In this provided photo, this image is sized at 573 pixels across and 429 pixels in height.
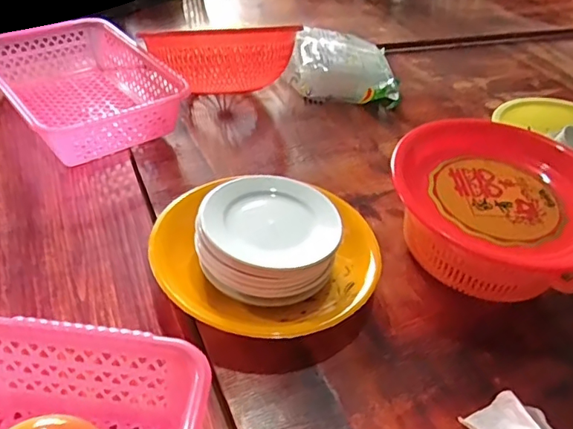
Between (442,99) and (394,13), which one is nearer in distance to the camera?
(442,99)

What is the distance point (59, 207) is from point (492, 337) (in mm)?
517

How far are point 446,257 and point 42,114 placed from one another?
0.607 metres

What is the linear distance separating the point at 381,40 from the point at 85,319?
864 mm

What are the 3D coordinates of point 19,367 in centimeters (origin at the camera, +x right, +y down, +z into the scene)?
(-21.9, 12.5, 42.9)

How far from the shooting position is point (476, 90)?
99.5 centimetres

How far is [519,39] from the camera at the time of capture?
1228 millimetres

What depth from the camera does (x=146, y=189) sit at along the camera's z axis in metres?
0.692

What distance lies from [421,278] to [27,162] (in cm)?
53.1

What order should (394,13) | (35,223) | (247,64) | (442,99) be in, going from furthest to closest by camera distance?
(394,13)
(442,99)
(247,64)
(35,223)

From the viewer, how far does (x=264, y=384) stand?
48.7 cm

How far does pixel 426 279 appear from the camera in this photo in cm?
59.8

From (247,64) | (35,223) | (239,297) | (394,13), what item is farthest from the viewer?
(394,13)

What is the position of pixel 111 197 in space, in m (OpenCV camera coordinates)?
(-0.219, -0.021, 0.655)

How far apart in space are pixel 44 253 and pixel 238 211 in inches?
8.77

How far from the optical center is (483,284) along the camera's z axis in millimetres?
570

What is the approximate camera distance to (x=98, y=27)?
0.871 metres

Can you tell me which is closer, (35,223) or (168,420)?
(168,420)

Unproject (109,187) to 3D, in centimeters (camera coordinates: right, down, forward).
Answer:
(-22.6, -3.5, 66.9)

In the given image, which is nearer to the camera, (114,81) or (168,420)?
(168,420)

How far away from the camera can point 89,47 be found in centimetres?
87.7

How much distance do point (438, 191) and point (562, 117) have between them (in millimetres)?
374

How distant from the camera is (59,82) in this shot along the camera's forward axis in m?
0.854
